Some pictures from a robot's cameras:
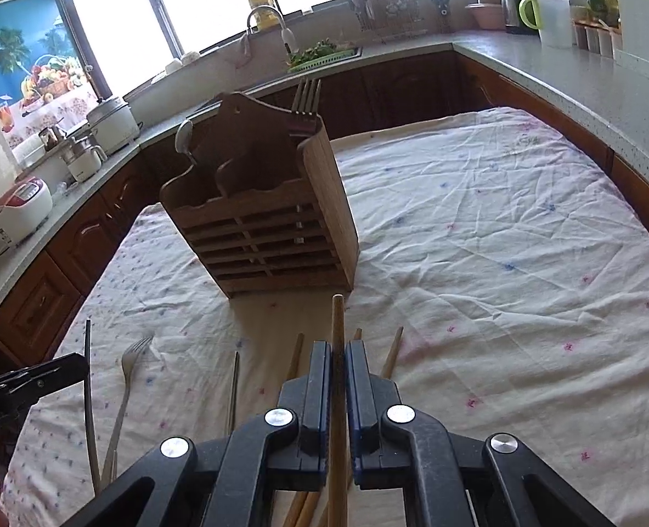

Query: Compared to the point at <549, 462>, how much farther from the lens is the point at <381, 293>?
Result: About 0.147 metres.
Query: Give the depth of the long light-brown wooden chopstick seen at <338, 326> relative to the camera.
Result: About 0.135 metres.
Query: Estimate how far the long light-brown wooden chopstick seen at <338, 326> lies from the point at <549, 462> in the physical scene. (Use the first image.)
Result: About 0.155 metres.
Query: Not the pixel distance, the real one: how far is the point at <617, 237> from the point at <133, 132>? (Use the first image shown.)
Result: About 2.058 metres.
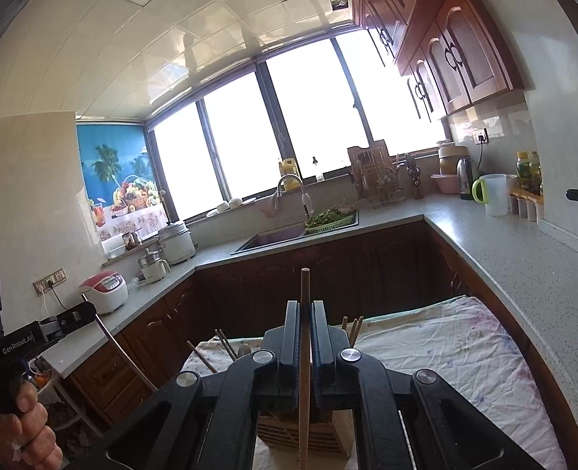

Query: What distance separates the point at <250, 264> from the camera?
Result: About 1.437 metres.
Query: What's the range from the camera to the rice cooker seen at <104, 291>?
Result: About 1.035 metres.
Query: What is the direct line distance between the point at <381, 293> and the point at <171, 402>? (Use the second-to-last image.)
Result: About 0.213 metres.
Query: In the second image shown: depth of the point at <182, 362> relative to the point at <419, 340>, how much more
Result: About 0.787 metres.
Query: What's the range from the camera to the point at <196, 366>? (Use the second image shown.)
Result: About 0.578 metres.
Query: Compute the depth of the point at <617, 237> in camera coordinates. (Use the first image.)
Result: About 0.225 metres.
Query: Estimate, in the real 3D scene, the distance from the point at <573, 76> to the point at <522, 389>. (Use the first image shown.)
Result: About 0.606 metres.
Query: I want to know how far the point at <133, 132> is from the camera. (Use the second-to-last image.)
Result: About 1.596 metres.
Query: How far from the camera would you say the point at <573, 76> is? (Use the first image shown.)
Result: About 0.432 metres.
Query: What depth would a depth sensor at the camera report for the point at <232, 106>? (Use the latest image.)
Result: About 1.955 metres.
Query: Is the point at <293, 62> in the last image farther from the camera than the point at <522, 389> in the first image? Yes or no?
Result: Yes.
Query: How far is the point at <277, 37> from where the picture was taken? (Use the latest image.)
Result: About 1.526 metres.
